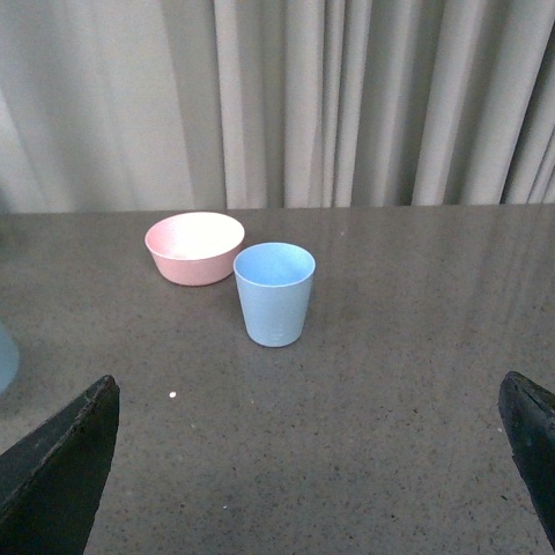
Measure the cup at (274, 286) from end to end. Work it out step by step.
True size ≈ 10.3 cm
Endpoints: (274, 243), (274, 346)
Apparent size = 346 − 243 = 103 px
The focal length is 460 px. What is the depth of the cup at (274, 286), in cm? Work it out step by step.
Depth = focal length × true size / apparent size = 460 × 10.3 / 103 = 46.0 cm
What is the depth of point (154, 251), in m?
0.53
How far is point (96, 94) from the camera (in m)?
0.64
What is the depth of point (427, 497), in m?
0.32
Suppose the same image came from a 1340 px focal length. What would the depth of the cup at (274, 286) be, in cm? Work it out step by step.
Depth = focal length × true size / apparent size = 1340 × 10.3 / 103 = 134.0 cm
